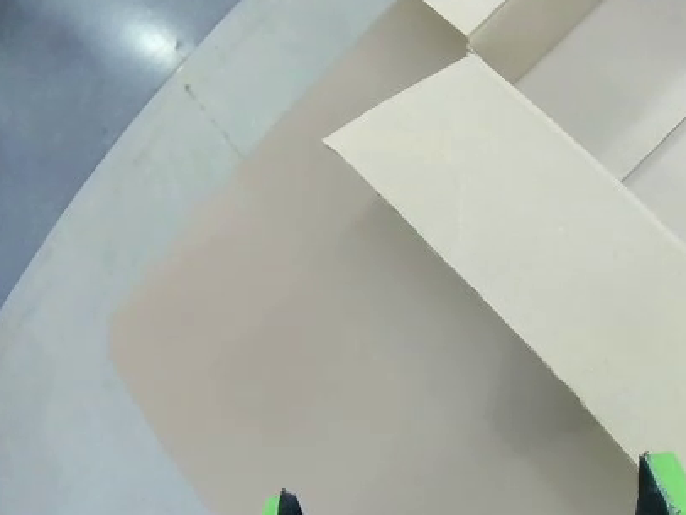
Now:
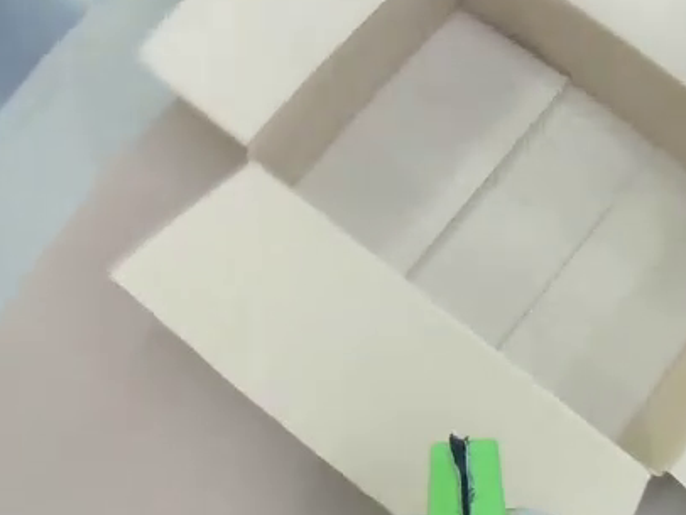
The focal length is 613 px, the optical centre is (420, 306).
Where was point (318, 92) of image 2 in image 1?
out of view
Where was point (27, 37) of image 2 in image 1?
out of view
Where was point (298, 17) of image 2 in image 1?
out of view
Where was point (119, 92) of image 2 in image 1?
[336, 16]
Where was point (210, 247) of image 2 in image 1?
[427, 122]
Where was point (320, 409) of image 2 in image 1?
[521, 284]
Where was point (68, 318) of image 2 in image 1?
[276, 199]
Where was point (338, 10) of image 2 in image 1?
out of view
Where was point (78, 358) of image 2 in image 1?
[282, 238]
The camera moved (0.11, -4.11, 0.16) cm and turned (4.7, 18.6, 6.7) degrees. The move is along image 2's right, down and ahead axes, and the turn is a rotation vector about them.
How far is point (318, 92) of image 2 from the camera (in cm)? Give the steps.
Match in image 1: out of view, so can't triangulate
Estimated depth ≈ 42.5 cm
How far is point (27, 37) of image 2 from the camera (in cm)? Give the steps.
Match in image 1: out of view, so can't triangulate
Estimated depth ≈ 148.0 cm
